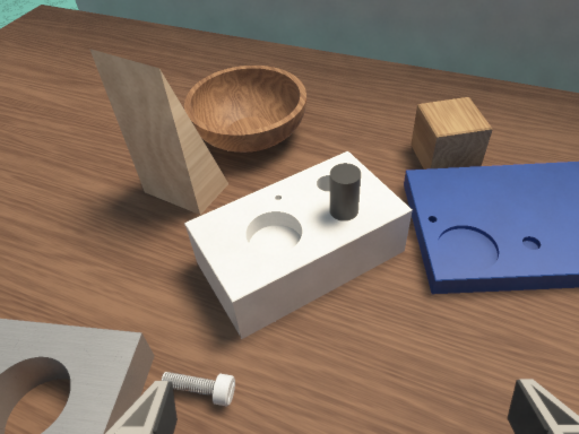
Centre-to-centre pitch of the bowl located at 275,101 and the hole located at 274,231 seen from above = 0.148 m
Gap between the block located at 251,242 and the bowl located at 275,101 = 0.054 m
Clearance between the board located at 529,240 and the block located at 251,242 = 0.010 m
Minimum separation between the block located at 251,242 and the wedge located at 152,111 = 0.039 m
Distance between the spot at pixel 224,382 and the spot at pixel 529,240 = 0.205 m
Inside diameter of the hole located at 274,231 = 0.033 m
